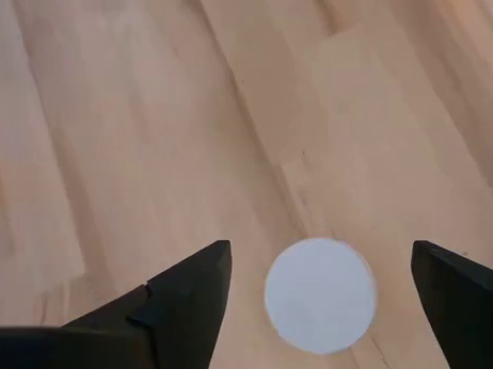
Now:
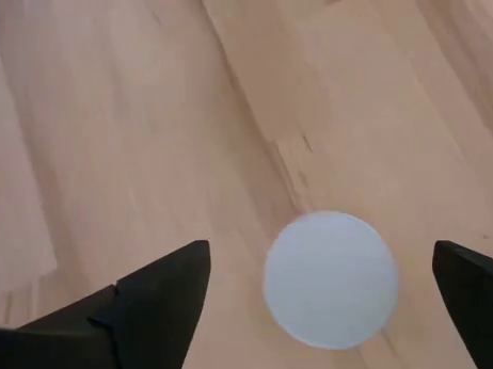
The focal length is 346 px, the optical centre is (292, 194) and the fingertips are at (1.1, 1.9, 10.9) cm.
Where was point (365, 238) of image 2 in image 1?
[351, 262]
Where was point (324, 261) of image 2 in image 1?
[317, 281]
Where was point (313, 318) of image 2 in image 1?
[306, 328]
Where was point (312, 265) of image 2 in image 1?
[306, 284]
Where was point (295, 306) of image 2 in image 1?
[291, 318]
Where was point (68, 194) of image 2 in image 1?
[95, 205]
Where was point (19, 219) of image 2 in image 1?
[52, 227]
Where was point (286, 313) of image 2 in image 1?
[284, 323]
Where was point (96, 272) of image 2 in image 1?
[121, 275]
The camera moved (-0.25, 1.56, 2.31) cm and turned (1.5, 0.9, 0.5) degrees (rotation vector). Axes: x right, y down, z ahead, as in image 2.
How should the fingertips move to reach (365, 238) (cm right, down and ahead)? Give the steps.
Same point in image 1: (351, 262)
Lens distortion: small
Without the rotation = (351, 262) rotated by (-1.5, -0.9, -0.5) degrees = (346, 271)
Disparity in y = 271 - 238 = 33 px
Pixels from centre = 271 - 194 = 77 px
Depth = (focal length · move down - pixels from centre · move ahead) / disparity = (346 · 1.56 - 77 · 2.31) / 33 = (539.76 - 177.87) / 33 = 361.89 / 33 = 11.0 cm
Right of the camera = (x - centre x) · depth / focal length = (365 - 292) · 11.0 / 346 = 2.3 cm
Down from the camera = (y - centre y) · depth / focal length = (238 - 194) · 11.0 / 346 = 1.4 cm
From the fingertips = (right, down, depth) - fingertips = (2.3, 1.4, 11.0) - (1.1, 1.9, 10.9) = (1.2, -0.5, 0.1) cm
Would closing now pinch that exact spot? yes
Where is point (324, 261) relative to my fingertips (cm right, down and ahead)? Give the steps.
Same point in image 1: (317, 281)
Lens distortion: small
Without the rotation = (317, 281) rotated by (-1.5, -0.9, -0.5) degrees = (312, 290)
Disparity in y = 290 - 261 = 29 px
Pixels from centre = 290 - 194 = 96 px
Depth = (focal length · move down - pixels from centre · move ahead) / disparity = (346 · 1.56 - 96 · 2.31) / 29 = (539.76 - 221.76) / 29 = 318 / 29 = 11.0 cm
Right of the camera = (x - centre x) · depth / focal length = (324 - 292) · 11.0 / 346 = 1.0 cm
Down from the camera = (y - centre y) · depth / focal length = (261 - 194) · 11.0 / 346 = 2.1 cm
From the fingertips = (right, down, depth) - fingertips = (1.0, 2.1, 11.0) - (1.1, 1.9, 10.9) = (-0.1, 0.2, 0.1) cm
Would closing now pinch that exact spot? yes
